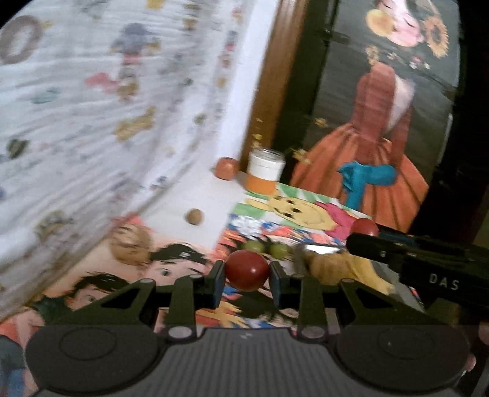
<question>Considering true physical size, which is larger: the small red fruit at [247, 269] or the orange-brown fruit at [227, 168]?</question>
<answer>the orange-brown fruit</answer>
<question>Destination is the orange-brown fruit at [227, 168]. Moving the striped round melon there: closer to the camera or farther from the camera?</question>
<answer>farther</answer>
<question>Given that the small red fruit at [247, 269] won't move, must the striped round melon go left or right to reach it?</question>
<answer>right</answer>
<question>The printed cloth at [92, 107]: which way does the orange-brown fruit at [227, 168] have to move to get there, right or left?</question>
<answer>left</answer>
